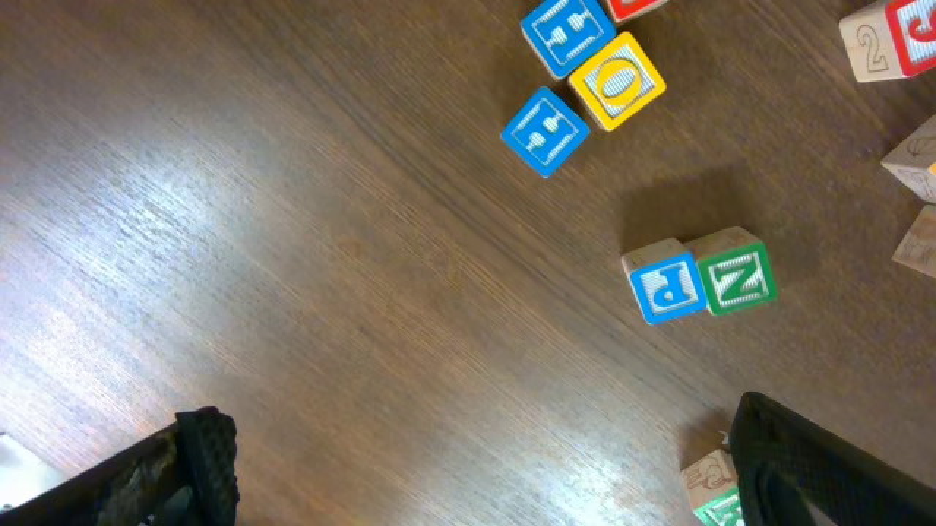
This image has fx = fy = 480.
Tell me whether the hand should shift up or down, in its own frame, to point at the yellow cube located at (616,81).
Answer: To aim directly at the yellow cube located at (616,81), the end effector must shift, in its own frame, up.
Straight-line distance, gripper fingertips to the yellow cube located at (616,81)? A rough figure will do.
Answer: About 17 cm.
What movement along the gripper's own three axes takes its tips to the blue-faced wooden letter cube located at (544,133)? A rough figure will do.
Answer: I'd say 3 cm to the right, 3 cm up and 15 cm forward.
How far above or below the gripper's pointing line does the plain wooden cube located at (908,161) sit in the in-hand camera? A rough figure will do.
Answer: 2 cm up.
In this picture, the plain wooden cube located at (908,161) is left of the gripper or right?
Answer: Right, judging by the image.
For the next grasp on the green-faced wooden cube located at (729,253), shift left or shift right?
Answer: Right, that's it.
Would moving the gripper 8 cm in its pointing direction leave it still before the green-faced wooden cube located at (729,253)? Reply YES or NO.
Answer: YES
